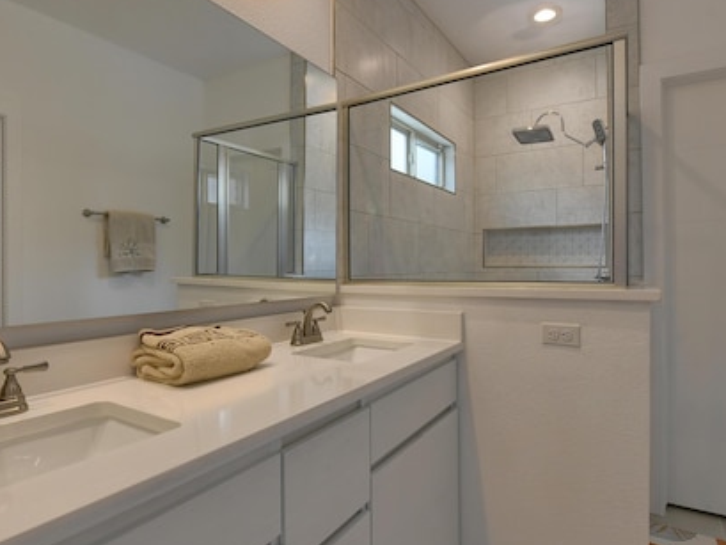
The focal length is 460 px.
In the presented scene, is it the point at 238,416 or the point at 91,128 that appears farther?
the point at 91,128

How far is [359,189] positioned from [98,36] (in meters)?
1.09

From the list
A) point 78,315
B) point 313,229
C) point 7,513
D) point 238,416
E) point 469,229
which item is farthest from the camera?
point 469,229

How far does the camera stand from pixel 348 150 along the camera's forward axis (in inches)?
72.2

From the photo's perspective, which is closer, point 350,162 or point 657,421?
point 657,421

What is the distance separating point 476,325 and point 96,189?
1.11m

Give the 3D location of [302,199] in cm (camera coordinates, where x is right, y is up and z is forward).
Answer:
(-23, 27, 165)

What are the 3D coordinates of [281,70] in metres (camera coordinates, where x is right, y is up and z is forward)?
(-0.28, 0.68, 1.50)

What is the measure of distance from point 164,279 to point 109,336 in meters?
0.20

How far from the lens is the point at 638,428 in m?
1.18

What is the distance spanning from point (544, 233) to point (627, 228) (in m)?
0.95

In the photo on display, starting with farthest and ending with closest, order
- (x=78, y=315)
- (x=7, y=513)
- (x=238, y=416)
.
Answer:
(x=78, y=315)
(x=238, y=416)
(x=7, y=513)

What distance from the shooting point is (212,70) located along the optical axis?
1.21 m

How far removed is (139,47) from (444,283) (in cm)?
111

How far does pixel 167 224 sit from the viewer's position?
112 centimetres

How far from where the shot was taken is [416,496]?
1209 millimetres

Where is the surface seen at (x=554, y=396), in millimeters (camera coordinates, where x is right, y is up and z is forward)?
(532, -347, 1323)

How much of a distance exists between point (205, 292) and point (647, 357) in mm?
1148

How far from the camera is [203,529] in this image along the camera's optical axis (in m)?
0.62

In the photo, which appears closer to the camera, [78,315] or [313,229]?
[78,315]

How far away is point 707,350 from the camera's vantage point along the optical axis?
2.72 ft

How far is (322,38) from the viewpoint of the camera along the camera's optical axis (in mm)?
1692

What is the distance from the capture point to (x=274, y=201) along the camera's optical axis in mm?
1536
